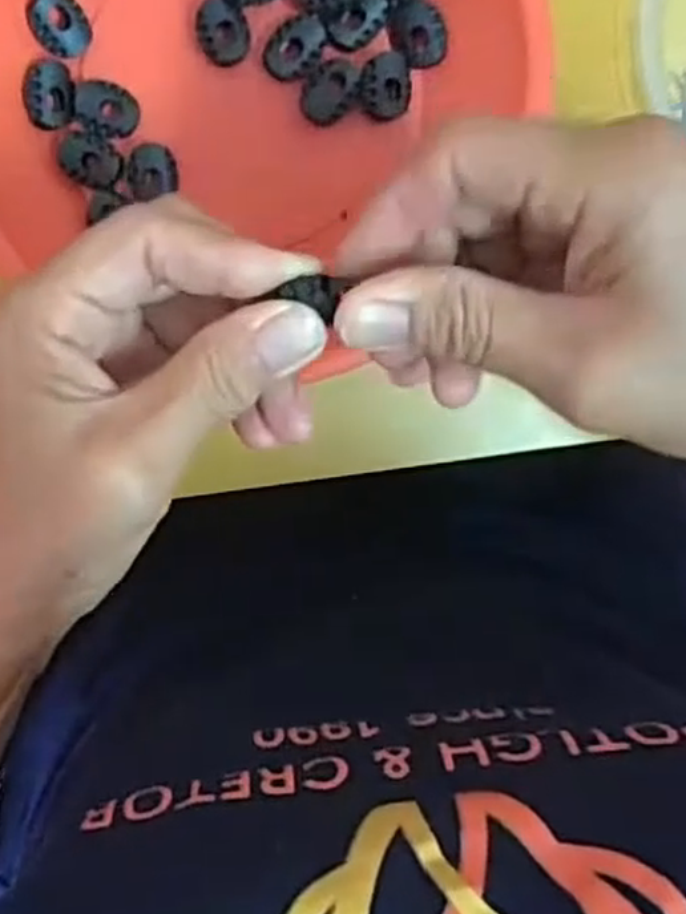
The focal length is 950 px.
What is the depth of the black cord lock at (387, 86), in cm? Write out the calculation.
Edges: (385, 50), (385, 123)
Real size ~ 2.5 cm
Apparent size = 123 - 50 = 73 px
Depth = focal length * real size / apparent size = 950 * 2.5 / 73 = 32.5 cm
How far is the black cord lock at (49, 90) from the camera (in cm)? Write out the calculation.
Edges: (49, 58), (49, 133)
Real size ~ 2.5 cm
Apparent size = 133 - 58 = 75 px
Depth = focal length * real size / apparent size = 950 * 2.5 / 75 = 31.7 cm
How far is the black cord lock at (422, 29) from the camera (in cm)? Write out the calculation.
Edges: (419, 0), (419, 71)
Real size ~ 2.6 cm
Apparent size = 71 - 0 = 71 px
Depth = focal length * real size / apparent size = 950 * 2.6 / 71 = 34.8 cm
